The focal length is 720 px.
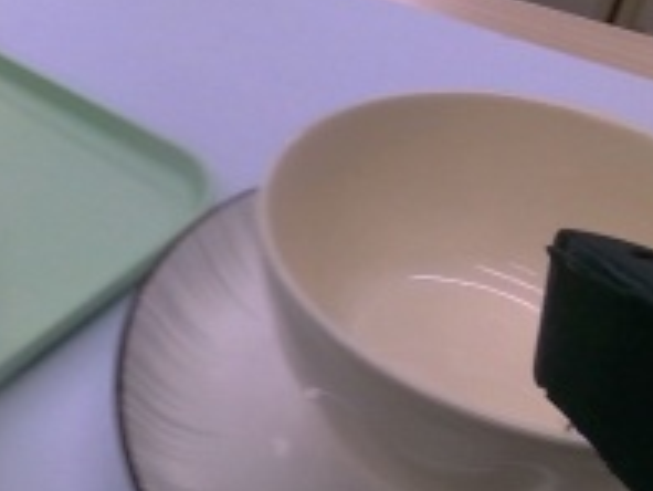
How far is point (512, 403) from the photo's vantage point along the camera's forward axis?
0.714 feet

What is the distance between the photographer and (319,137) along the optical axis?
199 millimetres

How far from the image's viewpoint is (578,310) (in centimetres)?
9.7

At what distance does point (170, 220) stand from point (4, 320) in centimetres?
7.2

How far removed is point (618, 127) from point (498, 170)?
1.29 inches

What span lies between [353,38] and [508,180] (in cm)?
19.8

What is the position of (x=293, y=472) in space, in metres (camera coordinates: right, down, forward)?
(-0.010, 0.060, 0.195)

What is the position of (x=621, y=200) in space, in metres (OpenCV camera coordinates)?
(0.080, -0.013, 0.217)

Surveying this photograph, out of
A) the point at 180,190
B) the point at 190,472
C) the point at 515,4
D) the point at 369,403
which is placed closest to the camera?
the point at 369,403

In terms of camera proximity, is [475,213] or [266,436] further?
[475,213]

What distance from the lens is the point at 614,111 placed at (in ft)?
1.191

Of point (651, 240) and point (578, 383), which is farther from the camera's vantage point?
point (651, 240)

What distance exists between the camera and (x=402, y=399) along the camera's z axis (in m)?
0.148

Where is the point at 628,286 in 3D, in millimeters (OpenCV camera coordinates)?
(34, 5, 90)

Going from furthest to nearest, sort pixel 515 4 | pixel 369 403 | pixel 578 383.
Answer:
pixel 515 4 > pixel 369 403 > pixel 578 383

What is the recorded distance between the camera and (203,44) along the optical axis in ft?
1.238

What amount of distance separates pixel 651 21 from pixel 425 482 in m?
1.462

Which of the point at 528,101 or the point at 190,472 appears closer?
the point at 190,472

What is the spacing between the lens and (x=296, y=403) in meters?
0.211

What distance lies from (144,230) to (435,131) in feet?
0.359

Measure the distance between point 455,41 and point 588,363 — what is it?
335 mm

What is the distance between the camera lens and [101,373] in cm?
21.3

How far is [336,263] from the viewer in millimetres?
216
